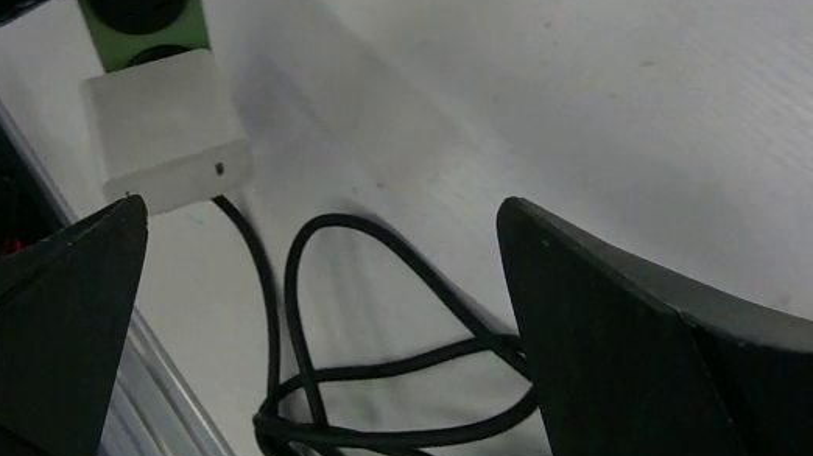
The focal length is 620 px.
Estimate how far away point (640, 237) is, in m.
0.25
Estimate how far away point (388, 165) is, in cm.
31.2
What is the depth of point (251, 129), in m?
0.36
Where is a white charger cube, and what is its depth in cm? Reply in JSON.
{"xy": [170, 145], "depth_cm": 21.8}
